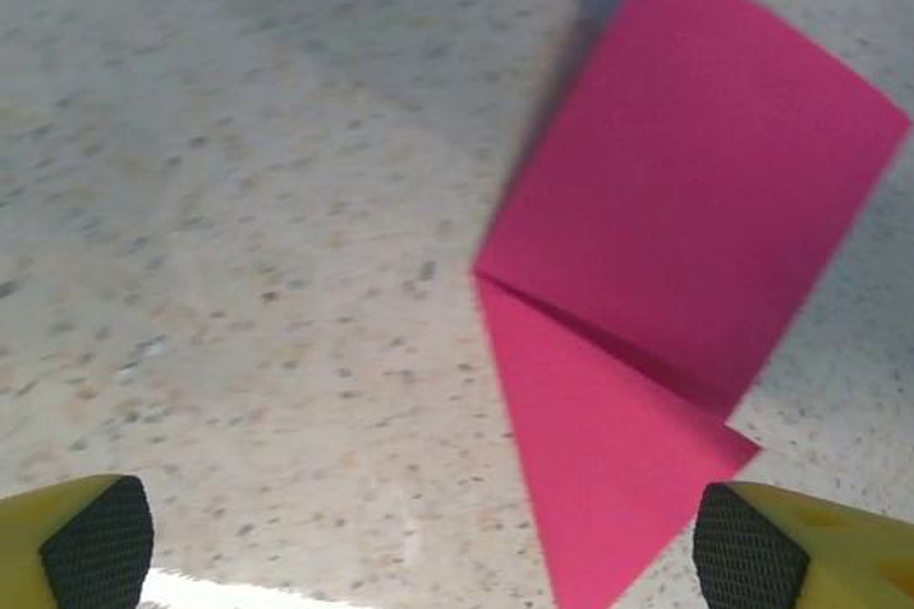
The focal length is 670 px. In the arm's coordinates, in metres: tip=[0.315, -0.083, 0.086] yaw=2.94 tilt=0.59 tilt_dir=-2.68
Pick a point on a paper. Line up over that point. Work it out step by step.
Paper: at (713, 153)
Going straight down, the gripper lands at: (276, 374)
Gap right in the picture ≈ 0.120 m
Gap up in the picture ≈ 0.053 m
Picture right, in the arm's axes = (cos(yaw), sin(yaw)) = (cos(2.94), sin(2.94)) = (-0.980, 0.200)
Picture up, in the arm's axes = (-sin(yaw), cos(yaw)) = (-0.200, -0.980)
Move = gap right × picture right + gap up × picture up = 0.120 × (-0.980, 0.200) + 0.053 × (-0.200, -0.980) = (-0.128, -0.028) m
Goal = tip + move = (0.315, -0.083) + (-0.128, -0.028) = (0.187, -0.111) m
Distance to move = √((-0.128)² + (-0.028)²) = 0.131 m
Lined up to begin with (within 0.02 m)? 0.131 ≥ 0.02, so no
